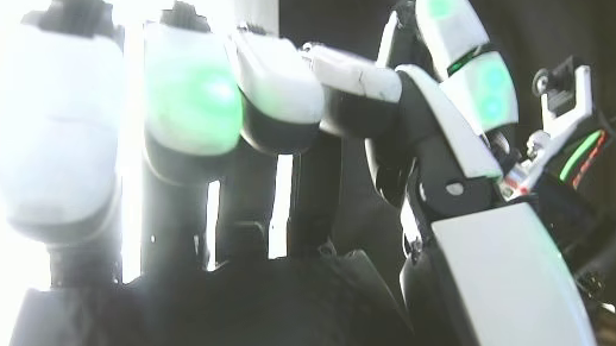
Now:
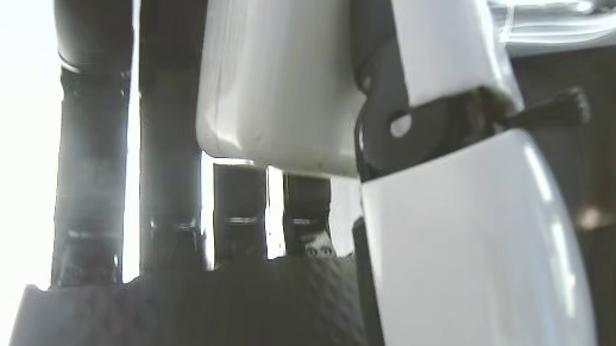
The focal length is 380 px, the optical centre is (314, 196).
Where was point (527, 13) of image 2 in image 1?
out of view
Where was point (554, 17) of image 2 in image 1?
out of view
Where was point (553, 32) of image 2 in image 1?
out of view
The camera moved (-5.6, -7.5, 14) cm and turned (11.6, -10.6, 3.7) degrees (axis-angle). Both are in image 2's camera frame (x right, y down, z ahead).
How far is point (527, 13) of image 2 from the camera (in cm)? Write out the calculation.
Match in image 1: out of view, so can't triangulate
Estimated depth ≈ 29.9 cm
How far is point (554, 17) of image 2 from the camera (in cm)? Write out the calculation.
Match in image 1: out of view, so can't triangulate
Estimated depth ≈ 29.9 cm
